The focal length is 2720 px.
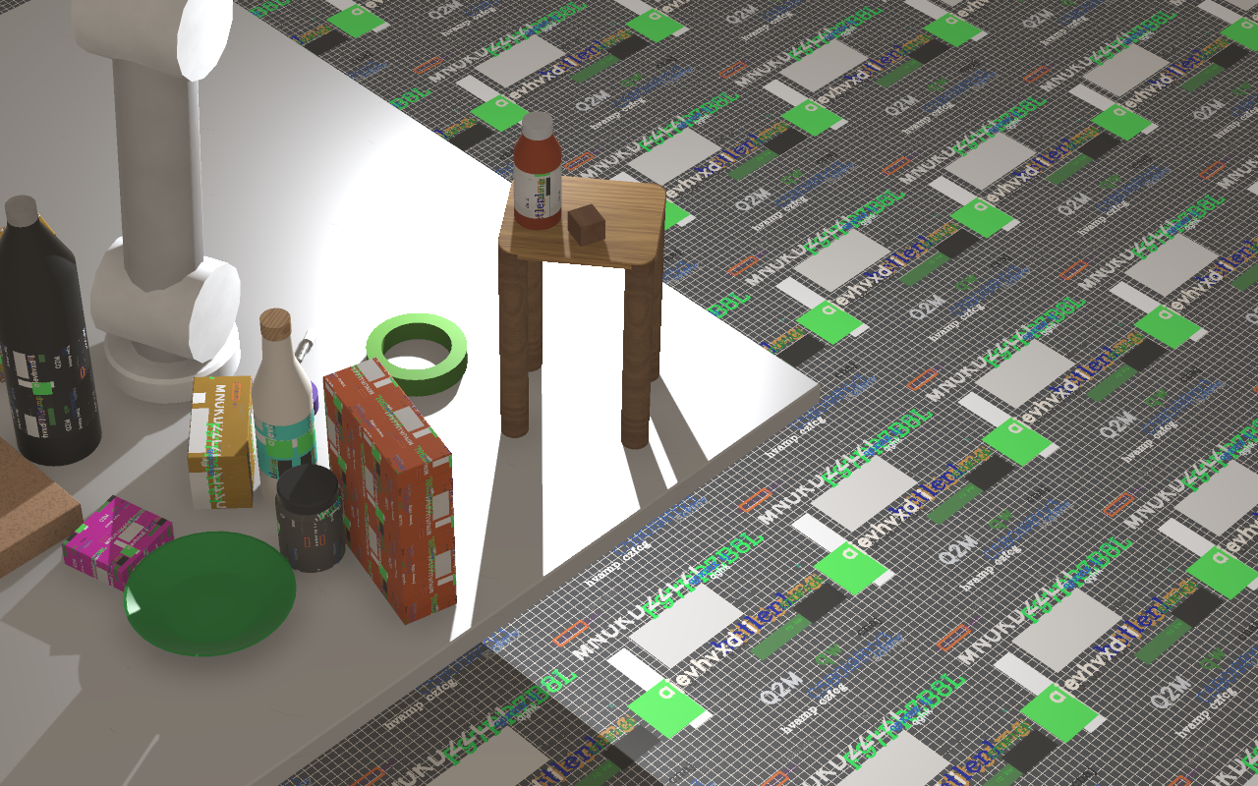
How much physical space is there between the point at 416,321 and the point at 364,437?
40.6 cm

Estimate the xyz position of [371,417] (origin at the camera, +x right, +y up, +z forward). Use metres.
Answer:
(-0.243, -0.023, 2.573)

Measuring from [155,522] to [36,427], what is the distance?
173 mm

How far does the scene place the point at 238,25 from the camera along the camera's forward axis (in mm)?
3395

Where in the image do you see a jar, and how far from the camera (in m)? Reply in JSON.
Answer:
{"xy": [310, 518], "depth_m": 2.651}

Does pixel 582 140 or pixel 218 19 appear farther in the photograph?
pixel 582 140

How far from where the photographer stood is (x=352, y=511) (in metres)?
2.680

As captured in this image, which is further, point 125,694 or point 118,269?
point 118,269

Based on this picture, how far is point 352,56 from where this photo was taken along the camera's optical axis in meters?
4.491

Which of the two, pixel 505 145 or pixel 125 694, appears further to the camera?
pixel 505 145

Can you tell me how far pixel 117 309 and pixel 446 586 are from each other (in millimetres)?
485

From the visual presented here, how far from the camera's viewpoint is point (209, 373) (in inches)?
113.14

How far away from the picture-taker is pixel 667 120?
4.380 metres

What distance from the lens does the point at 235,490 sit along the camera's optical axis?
9.033ft

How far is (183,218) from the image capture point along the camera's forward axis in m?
2.775

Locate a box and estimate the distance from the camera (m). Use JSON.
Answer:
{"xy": [221, 443], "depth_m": 2.735}

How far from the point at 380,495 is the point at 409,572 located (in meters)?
0.084

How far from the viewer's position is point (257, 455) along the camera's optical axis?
282.9 centimetres

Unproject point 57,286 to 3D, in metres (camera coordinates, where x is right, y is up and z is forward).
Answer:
(-0.560, 0.105, 2.663)
